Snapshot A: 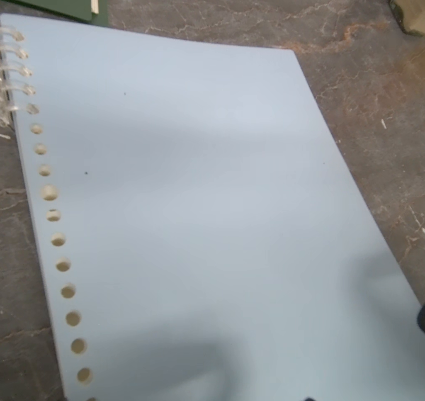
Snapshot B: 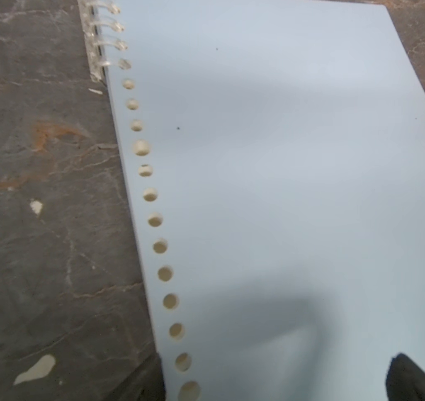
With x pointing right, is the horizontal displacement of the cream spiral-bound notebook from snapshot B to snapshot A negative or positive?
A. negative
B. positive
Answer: A
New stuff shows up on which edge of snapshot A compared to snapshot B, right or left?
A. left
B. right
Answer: B
